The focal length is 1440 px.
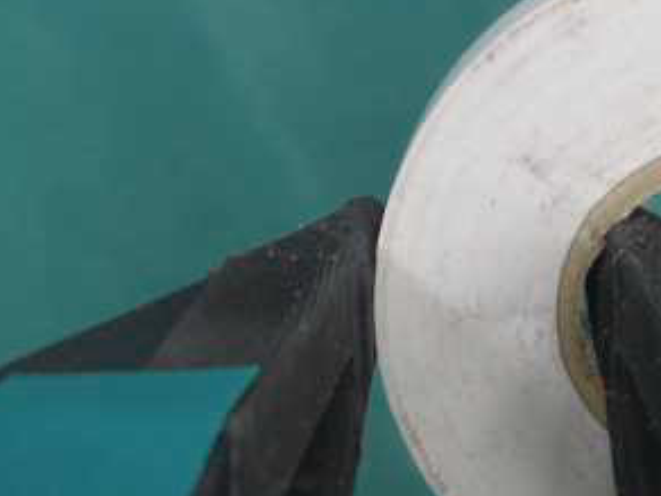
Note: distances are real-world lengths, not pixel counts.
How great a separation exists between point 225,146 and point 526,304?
11.5cm

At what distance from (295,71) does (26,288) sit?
5.9cm

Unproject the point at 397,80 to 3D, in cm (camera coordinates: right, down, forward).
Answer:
(1.1, -2.8, 24.1)

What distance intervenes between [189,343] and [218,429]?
26mm

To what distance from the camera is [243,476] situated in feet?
0.30

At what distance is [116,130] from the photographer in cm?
24.8

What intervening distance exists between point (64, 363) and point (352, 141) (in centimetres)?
13.7

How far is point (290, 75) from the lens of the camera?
0.798ft

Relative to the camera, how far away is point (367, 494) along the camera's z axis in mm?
251

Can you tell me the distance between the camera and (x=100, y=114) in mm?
248

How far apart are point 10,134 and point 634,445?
155 mm

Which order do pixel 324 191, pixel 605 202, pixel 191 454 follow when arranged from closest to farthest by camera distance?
1. pixel 191 454
2. pixel 605 202
3. pixel 324 191

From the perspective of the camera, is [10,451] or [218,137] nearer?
[10,451]

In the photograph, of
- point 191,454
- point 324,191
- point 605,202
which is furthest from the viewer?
point 324,191

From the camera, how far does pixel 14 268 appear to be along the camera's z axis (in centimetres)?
25.3

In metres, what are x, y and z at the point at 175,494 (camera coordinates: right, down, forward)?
(-0.009, 0.014, 0.084)

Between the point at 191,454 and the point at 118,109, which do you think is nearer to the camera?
the point at 191,454

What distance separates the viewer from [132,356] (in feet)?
0.38

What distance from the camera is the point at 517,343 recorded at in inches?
5.53

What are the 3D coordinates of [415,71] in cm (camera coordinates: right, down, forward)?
(1.4, -2.9, 24.0)

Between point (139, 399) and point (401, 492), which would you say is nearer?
point (139, 399)

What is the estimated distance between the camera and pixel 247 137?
245 mm
